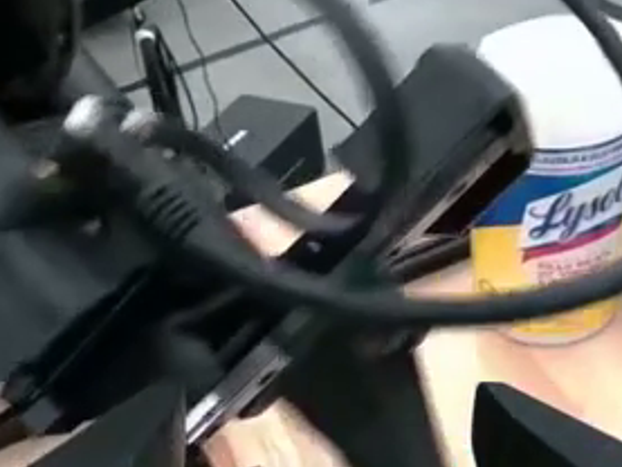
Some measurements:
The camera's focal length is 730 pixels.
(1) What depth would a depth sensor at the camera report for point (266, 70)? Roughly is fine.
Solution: Estimated at 285 centimetres.
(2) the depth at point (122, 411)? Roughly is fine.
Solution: Point (122, 411) sits about 9 centimetres away.
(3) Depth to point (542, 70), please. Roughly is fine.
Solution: Somewhere near 45 centimetres.
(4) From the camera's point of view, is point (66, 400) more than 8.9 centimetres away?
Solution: yes
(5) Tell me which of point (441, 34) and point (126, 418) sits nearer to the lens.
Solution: Point (126, 418) is the nearer one.
